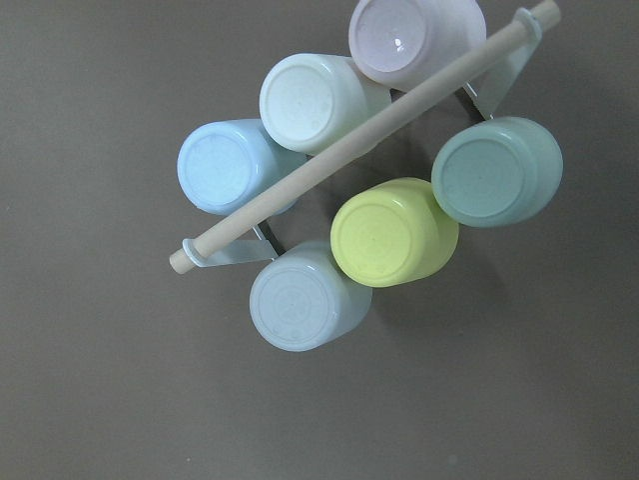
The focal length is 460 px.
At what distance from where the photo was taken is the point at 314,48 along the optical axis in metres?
0.437

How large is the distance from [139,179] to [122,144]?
41mm

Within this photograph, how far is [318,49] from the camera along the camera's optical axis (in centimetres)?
43.6

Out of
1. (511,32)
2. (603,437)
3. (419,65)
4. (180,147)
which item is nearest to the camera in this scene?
(511,32)

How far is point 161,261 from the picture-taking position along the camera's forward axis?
464mm

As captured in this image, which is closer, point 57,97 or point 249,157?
point 249,157

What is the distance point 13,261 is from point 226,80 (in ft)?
0.984

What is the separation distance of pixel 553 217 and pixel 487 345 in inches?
4.86

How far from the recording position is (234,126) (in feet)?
0.923

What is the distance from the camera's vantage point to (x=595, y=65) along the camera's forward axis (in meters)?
0.392

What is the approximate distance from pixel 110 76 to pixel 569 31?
1.432 ft

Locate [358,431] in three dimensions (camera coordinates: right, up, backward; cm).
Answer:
(3.6, -17.3, -42.6)

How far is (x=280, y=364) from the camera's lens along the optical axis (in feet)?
1.446

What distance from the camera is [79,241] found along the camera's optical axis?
1.580 feet

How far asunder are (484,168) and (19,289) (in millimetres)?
485

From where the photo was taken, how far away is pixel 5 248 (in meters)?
0.498

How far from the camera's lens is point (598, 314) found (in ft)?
1.275

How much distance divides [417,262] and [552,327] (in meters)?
0.204

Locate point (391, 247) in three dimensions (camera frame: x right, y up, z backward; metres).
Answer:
(0.041, -0.003, -0.264)

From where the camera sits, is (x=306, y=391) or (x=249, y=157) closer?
(x=249, y=157)

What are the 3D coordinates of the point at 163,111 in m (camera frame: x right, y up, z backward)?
(-0.157, 0.131, -0.465)

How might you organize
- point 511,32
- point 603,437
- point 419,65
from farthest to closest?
point 603,437
point 419,65
point 511,32

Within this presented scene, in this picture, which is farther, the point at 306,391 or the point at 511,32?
the point at 306,391
